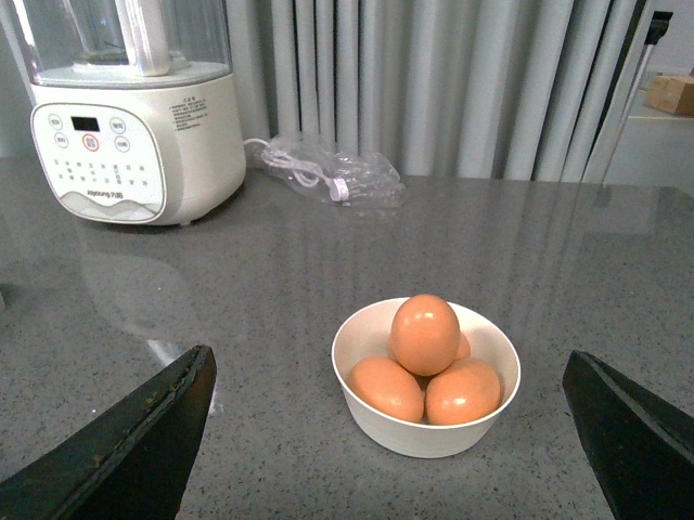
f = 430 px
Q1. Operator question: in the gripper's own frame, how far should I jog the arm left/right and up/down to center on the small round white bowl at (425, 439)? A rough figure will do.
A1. 3 centimetres right, then 13 centimetres down

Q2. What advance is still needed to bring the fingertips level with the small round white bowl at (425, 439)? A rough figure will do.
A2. 8 centimetres

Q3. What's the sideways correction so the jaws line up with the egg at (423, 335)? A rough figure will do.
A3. 4 centimetres right

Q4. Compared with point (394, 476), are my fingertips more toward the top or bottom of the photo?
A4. top

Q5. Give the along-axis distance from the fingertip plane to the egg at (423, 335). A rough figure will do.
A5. 12 centimetres

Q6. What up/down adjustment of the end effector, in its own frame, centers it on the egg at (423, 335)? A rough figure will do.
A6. 9 centimetres down

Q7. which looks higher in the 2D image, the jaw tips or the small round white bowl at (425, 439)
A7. the jaw tips

